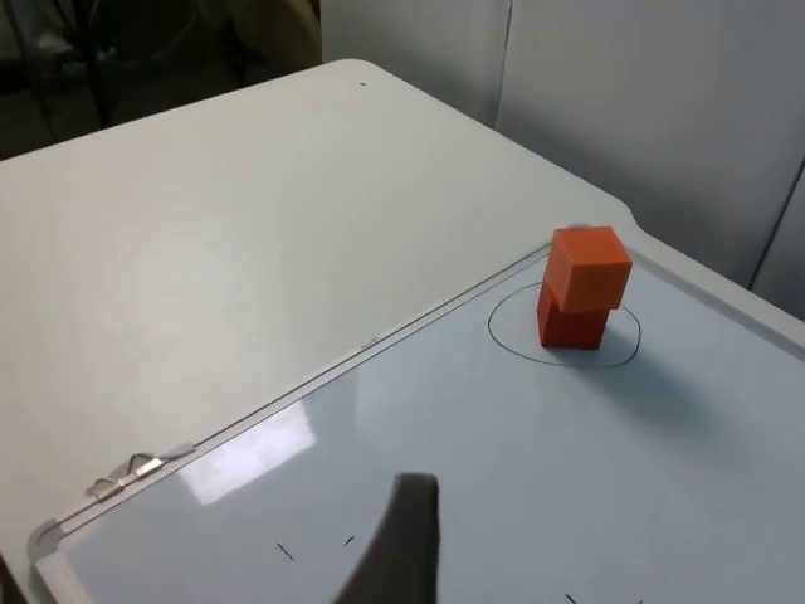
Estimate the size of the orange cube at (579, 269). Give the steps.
Real span ≈ 7.0 cm
Opposite edges: (546, 269), (630, 269)
Span in pixels = 630 − 546 = 84 px
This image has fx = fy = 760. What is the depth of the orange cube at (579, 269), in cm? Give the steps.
Distance from the camera = focal length × real span / span in pixels = 760 × 7.0 / 84 = 63.3 cm
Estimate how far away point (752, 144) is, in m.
0.766
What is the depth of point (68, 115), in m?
2.592
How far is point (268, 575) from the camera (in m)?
0.498
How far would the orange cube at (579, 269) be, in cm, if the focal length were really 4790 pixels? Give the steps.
Distance from the camera = focal length × real span / span in pixels = 4790 × 7.0 / 84 = 399.2 cm
